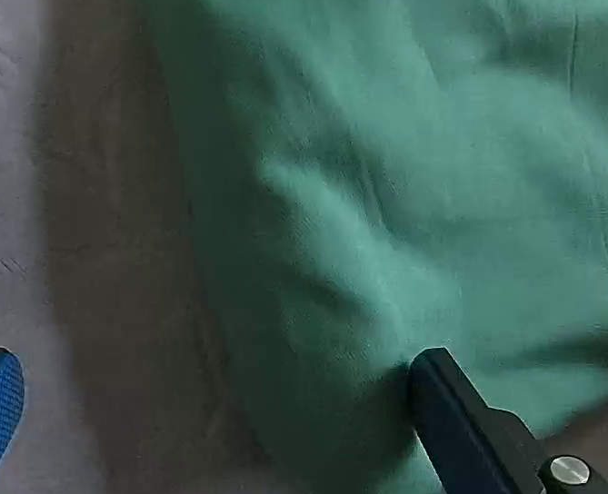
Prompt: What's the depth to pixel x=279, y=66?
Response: 118 mm

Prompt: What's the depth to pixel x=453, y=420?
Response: 98 mm

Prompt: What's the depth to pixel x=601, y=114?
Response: 159 mm

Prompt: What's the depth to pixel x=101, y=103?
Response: 145 mm

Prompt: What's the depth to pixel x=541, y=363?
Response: 148 mm

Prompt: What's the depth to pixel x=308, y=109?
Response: 119 mm

